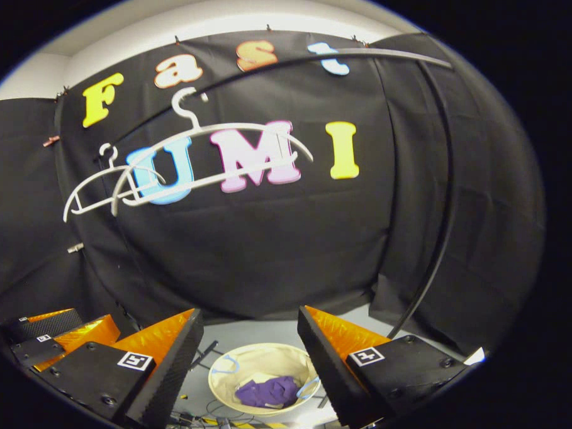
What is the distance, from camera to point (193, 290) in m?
0.948

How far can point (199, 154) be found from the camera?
749 mm

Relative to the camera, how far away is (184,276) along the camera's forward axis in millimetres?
894

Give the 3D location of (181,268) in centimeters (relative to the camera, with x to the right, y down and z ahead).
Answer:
(-51.3, 31.3, 87.5)

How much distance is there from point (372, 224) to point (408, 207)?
23.9cm

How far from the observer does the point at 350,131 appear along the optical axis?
855mm

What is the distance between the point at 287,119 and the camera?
793 mm

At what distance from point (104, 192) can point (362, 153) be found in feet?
4.211

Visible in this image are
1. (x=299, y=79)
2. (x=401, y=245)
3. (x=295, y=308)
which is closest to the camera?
(x=299, y=79)

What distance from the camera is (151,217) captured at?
30.46 inches

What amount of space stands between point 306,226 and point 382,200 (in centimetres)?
46.0

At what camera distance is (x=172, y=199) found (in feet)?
2.545

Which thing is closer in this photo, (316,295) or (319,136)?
(319,136)

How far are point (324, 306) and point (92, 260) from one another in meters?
1.545

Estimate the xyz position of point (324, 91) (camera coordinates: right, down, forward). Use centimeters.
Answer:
(21.8, -65.9, 78.7)

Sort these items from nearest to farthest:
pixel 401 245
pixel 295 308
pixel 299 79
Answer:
pixel 299 79 → pixel 401 245 → pixel 295 308

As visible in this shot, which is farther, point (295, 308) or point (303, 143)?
point (295, 308)

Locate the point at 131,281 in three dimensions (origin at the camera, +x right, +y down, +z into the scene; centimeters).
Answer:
(-85.2, 43.7, 83.3)

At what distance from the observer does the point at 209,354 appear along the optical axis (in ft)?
2.967

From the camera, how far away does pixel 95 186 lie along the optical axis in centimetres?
65.0

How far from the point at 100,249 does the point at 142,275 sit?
0.984 feet

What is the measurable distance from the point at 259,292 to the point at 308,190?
26.52 inches
